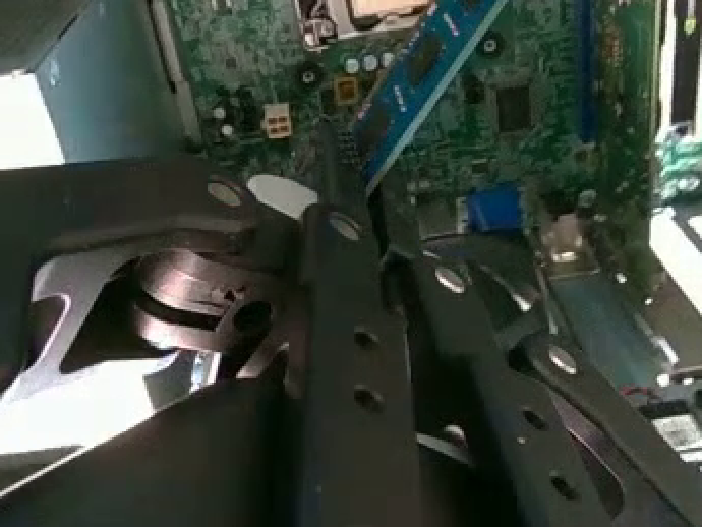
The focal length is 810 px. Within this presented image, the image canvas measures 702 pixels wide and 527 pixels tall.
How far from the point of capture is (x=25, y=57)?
18.9 cm

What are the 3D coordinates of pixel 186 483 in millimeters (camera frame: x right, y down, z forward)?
(-15, 20, 74)

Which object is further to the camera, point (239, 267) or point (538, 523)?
point (239, 267)

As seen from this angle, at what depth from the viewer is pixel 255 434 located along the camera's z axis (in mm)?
84

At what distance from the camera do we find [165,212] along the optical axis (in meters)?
0.10

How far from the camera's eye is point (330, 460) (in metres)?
0.07

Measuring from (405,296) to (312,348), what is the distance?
0.04 meters

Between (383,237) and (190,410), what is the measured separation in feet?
0.20

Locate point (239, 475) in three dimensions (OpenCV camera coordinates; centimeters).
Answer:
(-1.1, 2.0, 7.8)

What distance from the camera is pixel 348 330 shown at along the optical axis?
3.82 inches

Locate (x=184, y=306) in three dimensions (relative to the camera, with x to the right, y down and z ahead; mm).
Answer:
(-24, 6, 114)

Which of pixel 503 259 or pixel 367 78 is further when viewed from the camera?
pixel 367 78

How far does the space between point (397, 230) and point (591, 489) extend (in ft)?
0.20

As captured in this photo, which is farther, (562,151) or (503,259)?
(562,151)

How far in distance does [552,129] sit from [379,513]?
0.990 ft

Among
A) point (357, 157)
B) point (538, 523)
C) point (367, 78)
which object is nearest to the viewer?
point (538, 523)

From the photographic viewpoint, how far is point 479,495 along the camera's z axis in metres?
0.09

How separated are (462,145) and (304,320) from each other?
26.8cm

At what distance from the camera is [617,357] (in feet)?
0.96

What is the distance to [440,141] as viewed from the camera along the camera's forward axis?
0.35 metres

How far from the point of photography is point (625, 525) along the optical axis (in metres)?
0.11

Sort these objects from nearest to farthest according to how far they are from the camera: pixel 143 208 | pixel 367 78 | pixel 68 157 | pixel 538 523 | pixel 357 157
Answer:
pixel 538 523 < pixel 143 208 < pixel 357 157 < pixel 68 157 < pixel 367 78
